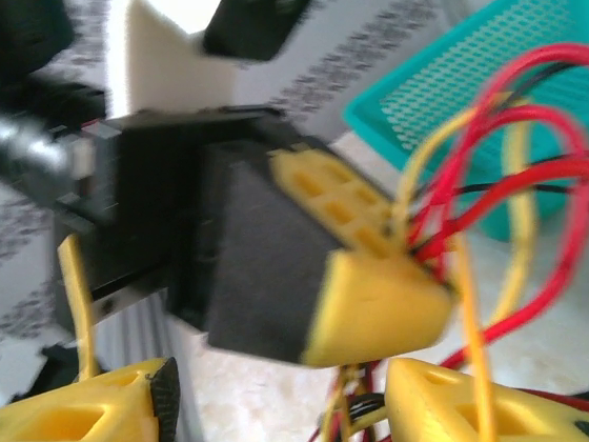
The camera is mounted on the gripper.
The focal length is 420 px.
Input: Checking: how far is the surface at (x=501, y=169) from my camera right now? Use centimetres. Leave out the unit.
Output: 44.9
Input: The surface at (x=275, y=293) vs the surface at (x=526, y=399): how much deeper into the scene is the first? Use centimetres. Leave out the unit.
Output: 3.6
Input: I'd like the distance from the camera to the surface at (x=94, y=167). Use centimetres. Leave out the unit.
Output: 9.9
